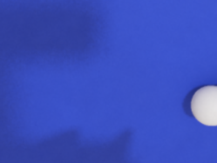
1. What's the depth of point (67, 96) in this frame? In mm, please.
Approximately 186 mm.
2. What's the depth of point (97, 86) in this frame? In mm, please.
Approximately 180 mm.
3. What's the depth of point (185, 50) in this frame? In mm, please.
Approximately 162 mm.
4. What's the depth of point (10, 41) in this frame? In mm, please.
Approximately 163 mm.
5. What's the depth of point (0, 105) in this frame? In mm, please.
Approximately 192 mm.
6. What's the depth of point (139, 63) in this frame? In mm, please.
Approximately 168 mm.
